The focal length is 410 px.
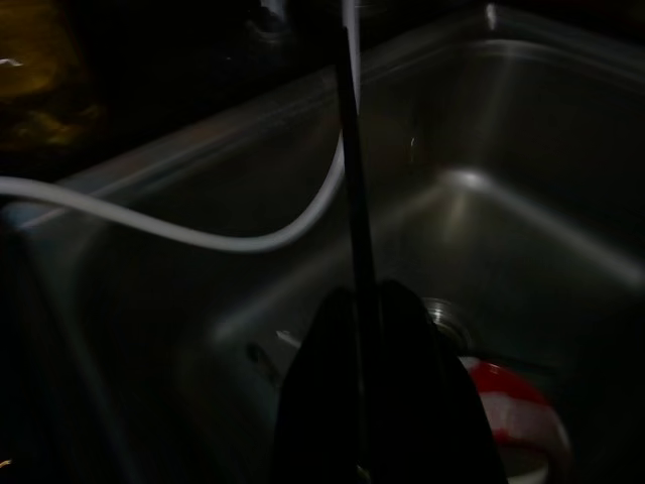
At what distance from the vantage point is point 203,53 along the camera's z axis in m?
0.345

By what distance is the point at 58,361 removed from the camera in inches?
7.61

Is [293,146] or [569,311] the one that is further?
[569,311]

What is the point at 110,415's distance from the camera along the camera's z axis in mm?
188

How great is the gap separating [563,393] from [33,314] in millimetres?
415

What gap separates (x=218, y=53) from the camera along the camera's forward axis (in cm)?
34.5

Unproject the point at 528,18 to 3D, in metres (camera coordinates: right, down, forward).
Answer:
(0.215, -0.233, 0.429)

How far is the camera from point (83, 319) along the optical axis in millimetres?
224

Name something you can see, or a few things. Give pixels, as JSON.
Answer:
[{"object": "thin dark utensil", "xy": [352, 182]}]

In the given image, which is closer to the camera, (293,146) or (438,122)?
(293,146)

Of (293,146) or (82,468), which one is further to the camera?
(293,146)

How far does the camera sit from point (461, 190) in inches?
20.28

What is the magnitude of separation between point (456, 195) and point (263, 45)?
0.294m

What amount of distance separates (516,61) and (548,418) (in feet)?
1.133

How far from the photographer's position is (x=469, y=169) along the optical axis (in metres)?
0.508

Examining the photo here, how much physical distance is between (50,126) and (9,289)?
11.8 cm

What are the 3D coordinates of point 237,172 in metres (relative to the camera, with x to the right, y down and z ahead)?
(-0.072, -0.053, 0.330)

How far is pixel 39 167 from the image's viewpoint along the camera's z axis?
0.256 m
